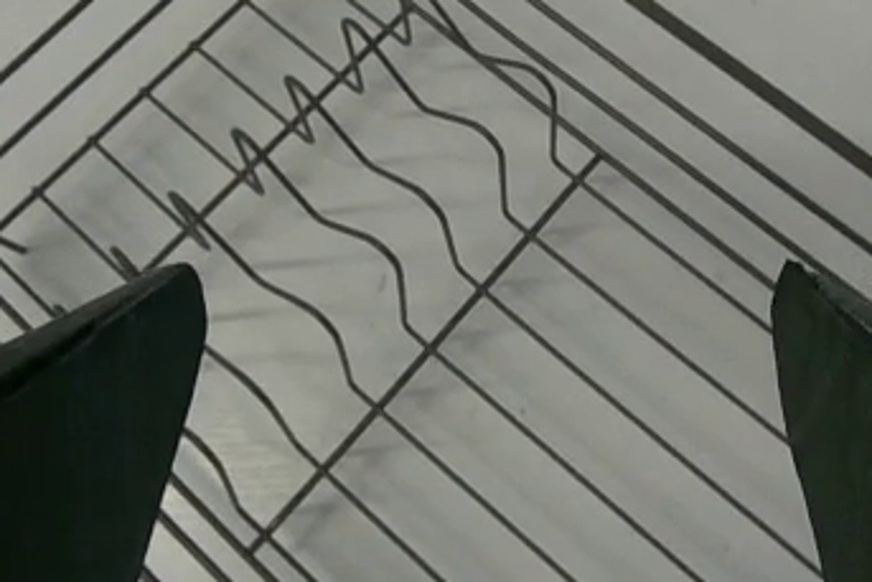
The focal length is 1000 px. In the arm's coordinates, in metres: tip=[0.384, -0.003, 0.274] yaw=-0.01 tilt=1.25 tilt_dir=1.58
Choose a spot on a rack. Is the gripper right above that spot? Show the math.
Rack: pixel (484, 534)
Spot straight below the gripper: (537, 459)
Offset right in the picture ~ -0.021 m
Offset up in the picture ~ -0.028 m
Picture right, in the arm's axes = (cos(yaw), sin(yaw)) = (cos(-0.01), sin(-0.01)) = (1.000, -0.010)
Picture up, in the arm's axes = (-sin(yaw), cos(yaw)) = (0.010, 1.000)
Move = offset right * picture right + offset up * picture up = -0.021 * (1.000, -0.010) + (-0.028) * (0.010, 1.000) = (-0.021, -0.028) m
Goal = tip + move = (0.384, -0.003) + (-0.021, -0.028) = (0.363, -0.031) m
Distance to move = sqrt((-0.021)**2 + (-0.028)**2) = 0.035 m
Lined up (within 0.02 m)? 0.035 >= 0.02, so no
